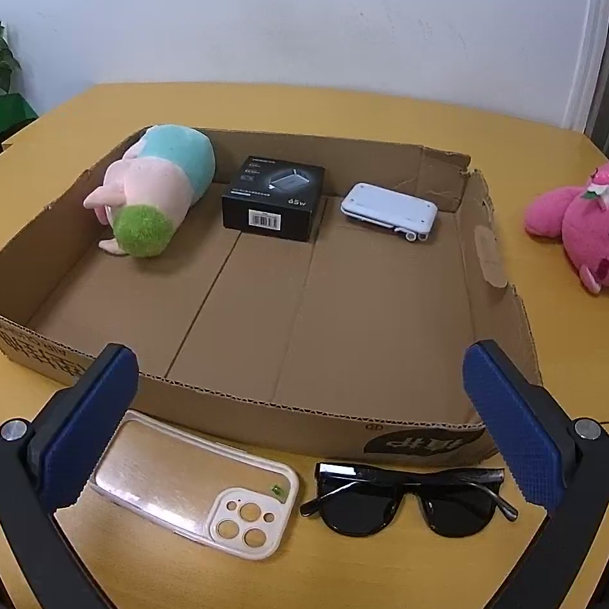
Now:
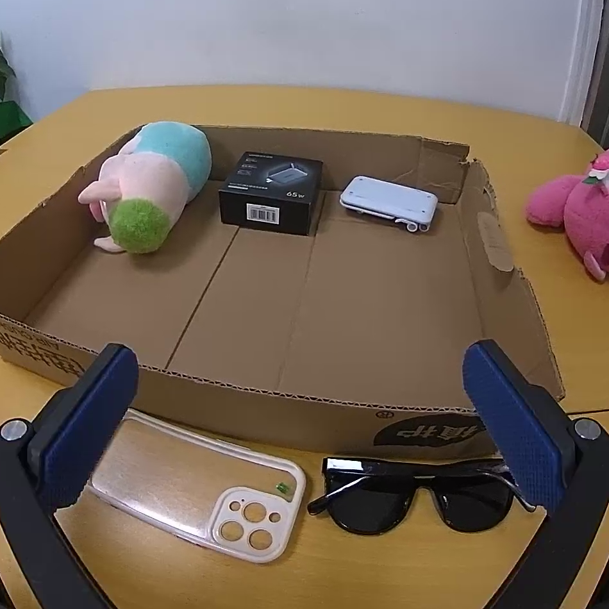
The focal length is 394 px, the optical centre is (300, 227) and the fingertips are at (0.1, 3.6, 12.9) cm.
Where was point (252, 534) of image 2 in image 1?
[248, 532]
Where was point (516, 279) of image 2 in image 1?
[509, 296]
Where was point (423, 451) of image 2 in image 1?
[411, 459]
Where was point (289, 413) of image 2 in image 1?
[284, 420]
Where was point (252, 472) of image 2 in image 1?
[249, 474]
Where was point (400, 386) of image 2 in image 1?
[390, 399]
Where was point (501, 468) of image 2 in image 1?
[487, 478]
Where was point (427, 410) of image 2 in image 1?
[414, 424]
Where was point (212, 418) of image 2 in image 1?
[210, 421]
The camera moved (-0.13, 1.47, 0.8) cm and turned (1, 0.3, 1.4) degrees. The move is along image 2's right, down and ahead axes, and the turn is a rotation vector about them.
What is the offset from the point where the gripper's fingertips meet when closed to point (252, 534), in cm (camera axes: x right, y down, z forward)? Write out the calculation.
In image 1: (248, 532)
Lens distortion: too large to triangulate
Depth ≈ 18.6 cm
Right of the camera ≈ -2.9 cm
Down from the camera ≈ 18.8 cm
Offset = (right, down, depth) − fingertips = (-2.9, 18.8, 18.6) − (0.1, 3.6, 12.9) = (-3.0, 15.2, 5.7) cm
Would closing now pinch that exact spot? no
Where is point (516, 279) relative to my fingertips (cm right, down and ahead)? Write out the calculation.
In image 1: (509, 296)
Lens distortion: significant, but it mostly cancels in the depth
Corrected for the turn = (509, 296) rotated by (-1, -0.3, -1.4) degrees = (509, 298)
Disparity in y = 298 − 279 = 19 px
Pixels from centre = 298 − 227 = 71 px
Depth = (focal length × move down − pixels from centre × move ahead) / disparity = (394 × 1.47 − 71 × 0.8) / 19 = (579.18 − 56.8) / 19 = 522.38 / 19 = 27.5 cm
Right of the camera ≈ 17.1 cm
Down from the camera ≈ 4.1 cm
Offset = (right, down, depth) − fingertips = (17.1, 4.1, 27.5) − (0.1, 3.6, 12.9) = (17.0, 0.5, 14.6) cm
Would closing now pinch that exact spot? no
